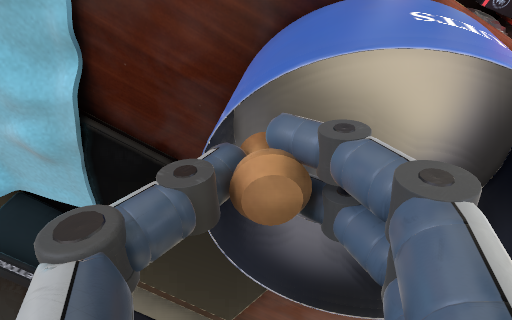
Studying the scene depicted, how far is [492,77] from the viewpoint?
20.0cm

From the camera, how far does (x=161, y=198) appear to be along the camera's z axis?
0.094 metres

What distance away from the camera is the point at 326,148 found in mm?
101

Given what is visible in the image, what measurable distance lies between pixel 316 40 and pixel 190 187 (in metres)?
0.094

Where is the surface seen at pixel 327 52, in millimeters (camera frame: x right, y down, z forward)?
(29, -43, 134)

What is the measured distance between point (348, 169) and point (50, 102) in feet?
0.864

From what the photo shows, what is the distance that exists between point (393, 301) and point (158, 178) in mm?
72

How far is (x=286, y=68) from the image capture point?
140mm

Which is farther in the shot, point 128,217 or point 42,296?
point 128,217

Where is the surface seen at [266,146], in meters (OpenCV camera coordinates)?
(0.004, -0.005, 0.124)

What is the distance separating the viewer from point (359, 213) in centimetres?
10.3

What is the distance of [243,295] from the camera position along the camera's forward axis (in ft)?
1.302

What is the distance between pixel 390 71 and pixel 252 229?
14.9cm

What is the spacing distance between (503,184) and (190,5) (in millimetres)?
240

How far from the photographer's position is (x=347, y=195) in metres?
0.111

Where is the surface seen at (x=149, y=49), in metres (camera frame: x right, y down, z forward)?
(-0.076, -0.078, 0.238)

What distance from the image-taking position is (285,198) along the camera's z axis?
106 mm

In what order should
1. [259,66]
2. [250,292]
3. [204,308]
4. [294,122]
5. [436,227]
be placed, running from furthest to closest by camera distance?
[204,308] → [250,292] → [259,66] → [294,122] → [436,227]

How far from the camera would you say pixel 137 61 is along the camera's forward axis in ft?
0.806

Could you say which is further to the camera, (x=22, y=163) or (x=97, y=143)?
(x=22, y=163)

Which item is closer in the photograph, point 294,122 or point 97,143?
point 294,122

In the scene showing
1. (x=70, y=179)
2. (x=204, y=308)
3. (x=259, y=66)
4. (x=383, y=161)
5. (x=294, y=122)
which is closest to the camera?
(x=383, y=161)

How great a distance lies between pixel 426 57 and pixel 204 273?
0.311m
